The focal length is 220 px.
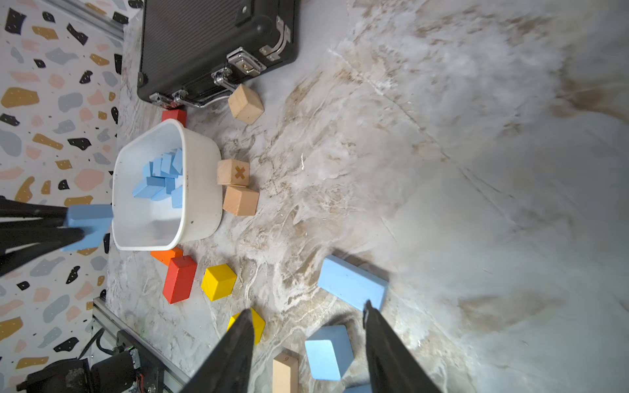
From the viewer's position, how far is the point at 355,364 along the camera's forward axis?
0.681ft

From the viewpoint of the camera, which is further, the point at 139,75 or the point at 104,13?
the point at 104,13

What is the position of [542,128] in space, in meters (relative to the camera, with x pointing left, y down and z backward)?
(-0.156, -0.041, -0.148)

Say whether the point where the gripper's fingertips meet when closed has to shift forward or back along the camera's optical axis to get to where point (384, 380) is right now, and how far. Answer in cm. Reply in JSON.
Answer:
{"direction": "back", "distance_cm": 2.2}

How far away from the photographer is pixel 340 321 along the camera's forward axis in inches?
8.57

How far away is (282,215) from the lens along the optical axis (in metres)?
0.265

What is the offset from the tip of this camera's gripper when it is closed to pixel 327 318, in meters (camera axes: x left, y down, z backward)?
(-0.018, 0.067, -0.130)

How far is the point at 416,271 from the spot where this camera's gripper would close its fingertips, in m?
0.125

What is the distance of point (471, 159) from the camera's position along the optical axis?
0.550 ft

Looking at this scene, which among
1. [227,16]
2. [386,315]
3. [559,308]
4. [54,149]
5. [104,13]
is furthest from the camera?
[104,13]

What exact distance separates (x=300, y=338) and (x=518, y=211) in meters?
0.225

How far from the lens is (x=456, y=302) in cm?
16.8

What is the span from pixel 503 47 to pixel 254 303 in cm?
33.5

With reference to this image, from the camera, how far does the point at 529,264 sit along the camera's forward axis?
0.483 feet

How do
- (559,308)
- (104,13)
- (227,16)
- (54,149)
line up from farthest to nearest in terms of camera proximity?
1. (104,13)
2. (54,149)
3. (227,16)
4. (559,308)

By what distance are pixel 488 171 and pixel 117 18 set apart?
93.2cm

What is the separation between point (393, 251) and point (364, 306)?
0.051m

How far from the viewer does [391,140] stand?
0.659ft

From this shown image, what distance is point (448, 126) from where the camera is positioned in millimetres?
177

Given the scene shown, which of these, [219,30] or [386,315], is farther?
[219,30]

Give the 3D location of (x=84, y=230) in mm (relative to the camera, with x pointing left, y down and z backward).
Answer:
(202, 30, -198)

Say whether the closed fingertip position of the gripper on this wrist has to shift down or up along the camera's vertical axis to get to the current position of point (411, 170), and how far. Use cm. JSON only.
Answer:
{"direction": "up", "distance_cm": 7.0}

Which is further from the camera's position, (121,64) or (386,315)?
(121,64)

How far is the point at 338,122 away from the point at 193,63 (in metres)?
0.203

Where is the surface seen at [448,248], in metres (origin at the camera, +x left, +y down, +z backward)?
(-0.109, 0.039, -0.172)

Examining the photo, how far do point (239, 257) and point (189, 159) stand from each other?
135mm

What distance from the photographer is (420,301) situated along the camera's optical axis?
181 millimetres
